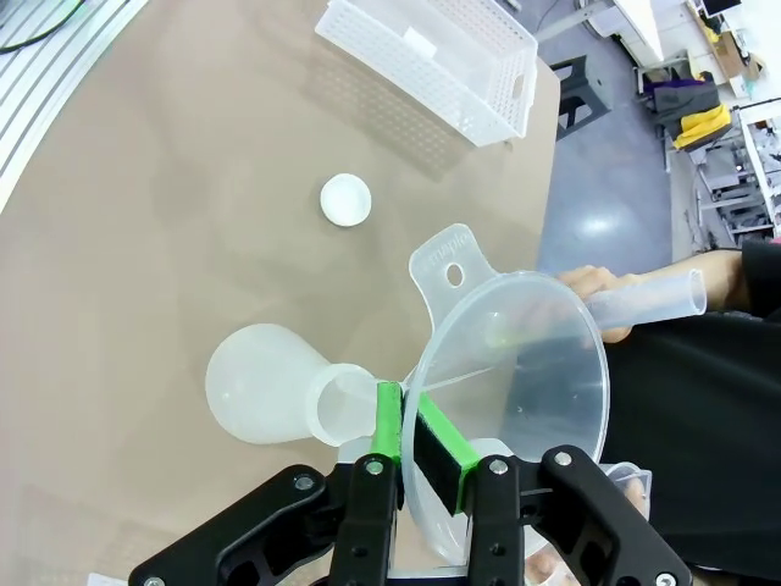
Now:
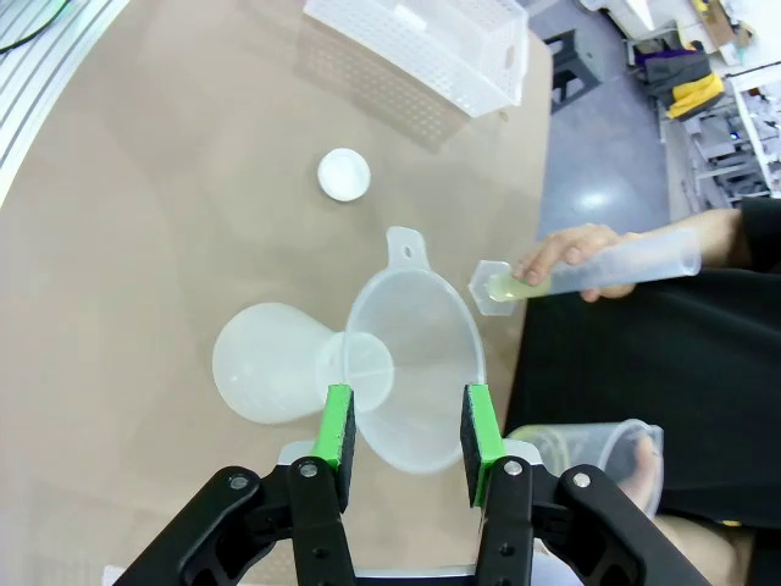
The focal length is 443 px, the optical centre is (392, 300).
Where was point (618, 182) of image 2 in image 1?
[621, 210]
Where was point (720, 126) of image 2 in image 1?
[726, 157]
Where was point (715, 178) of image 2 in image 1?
[719, 210]
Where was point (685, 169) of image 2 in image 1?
[689, 199]
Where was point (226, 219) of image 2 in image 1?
[226, 239]
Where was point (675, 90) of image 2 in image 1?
[683, 121]
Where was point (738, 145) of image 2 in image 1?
[743, 178]
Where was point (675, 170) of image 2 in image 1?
[679, 199]
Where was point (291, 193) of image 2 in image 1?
[292, 216]
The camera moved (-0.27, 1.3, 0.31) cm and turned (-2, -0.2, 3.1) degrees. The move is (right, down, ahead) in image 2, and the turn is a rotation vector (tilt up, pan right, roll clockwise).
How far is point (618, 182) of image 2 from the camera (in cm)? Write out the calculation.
Same point in image 1: (621, 210)
Lens distortion: too large to triangulate
Depth ≈ 260.3 cm
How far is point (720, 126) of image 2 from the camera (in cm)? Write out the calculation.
Same point in image 1: (726, 157)
Lens distortion: too large to triangulate
Depth ≈ 359.1 cm
